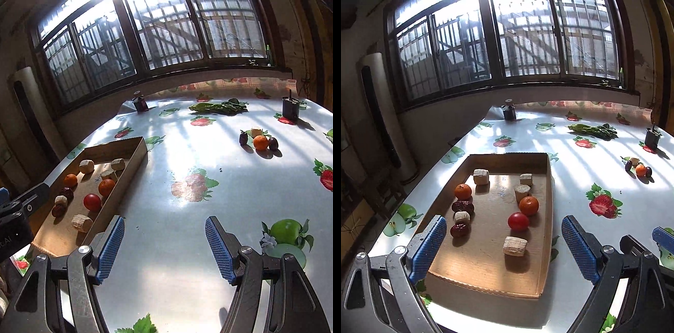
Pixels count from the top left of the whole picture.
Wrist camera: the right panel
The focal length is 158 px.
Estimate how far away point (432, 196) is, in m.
0.338
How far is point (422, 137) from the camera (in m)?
1.733
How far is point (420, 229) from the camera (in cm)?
22.9
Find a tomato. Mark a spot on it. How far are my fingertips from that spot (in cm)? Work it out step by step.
Where the fingertips would meet: at (504, 213), depth ≈ 13.1 cm
Tomato: at (518, 221), depth ≈ 22.8 cm
Forward = object depth - fingertip depth = 22.8 - 13.1 = 9.7 cm
Right of the fingertips ≈ 2.2 cm
Down from the fingertips ≈ 3.9 cm
Straight-line distance = sqrt(forward^2 + right^2 + down^2) = sqrt(9.7^2 + 2.2^2 + 3.9^2) = 10.7 cm
